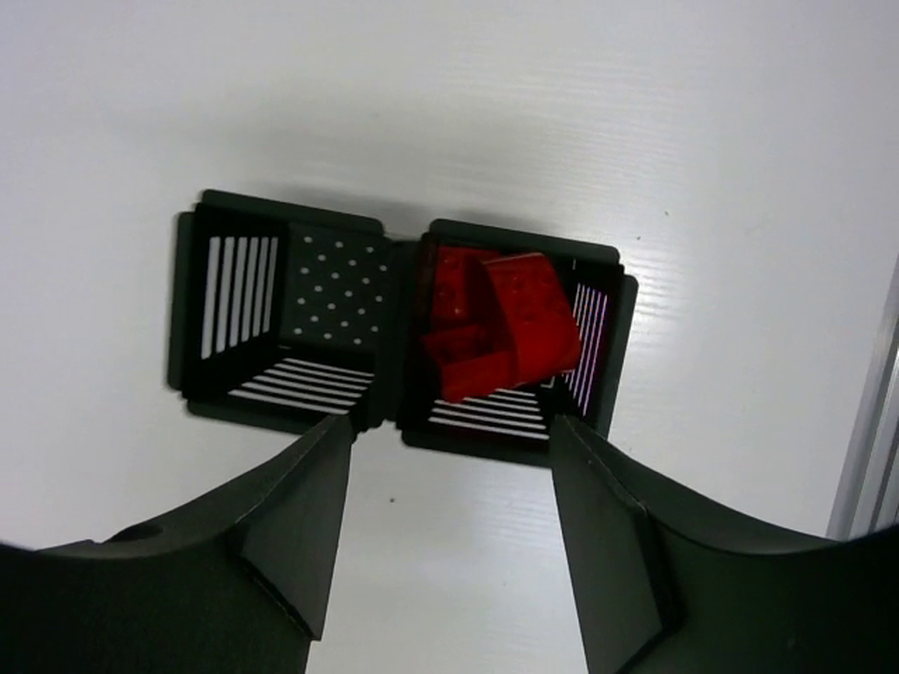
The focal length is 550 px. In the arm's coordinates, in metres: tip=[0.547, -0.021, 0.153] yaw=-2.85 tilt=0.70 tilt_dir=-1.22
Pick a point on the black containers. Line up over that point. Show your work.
Black containers: at (197, 309)
Where the gripper would land: (461, 357)
Gap right in the picture ≈ -0.103 m
Gap up in the picture ≈ 0.023 m
Picture right, in the arm's axes = (cos(yaw), sin(yaw)) = (cos(-2.85), sin(-2.85)) = (-0.958, -0.287)
Picture up, in the arm's axes = (-sin(yaw), cos(yaw)) = (0.287, -0.958)
Move = gap right × picture right + gap up × picture up = -0.103 × (-0.958, -0.287) + 0.023 × (0.287, -0.958) = (0.105, 0.008) m
Goal = tip + move = (0.547, -0.021) + (0.105, 0.008) = (0.652, -0.013) m
Length of the move = √(0.105² + 0.008²) = 0.105 m
Already lined up (within 0.02 m)? 0.105 ≥ 0.02, so no
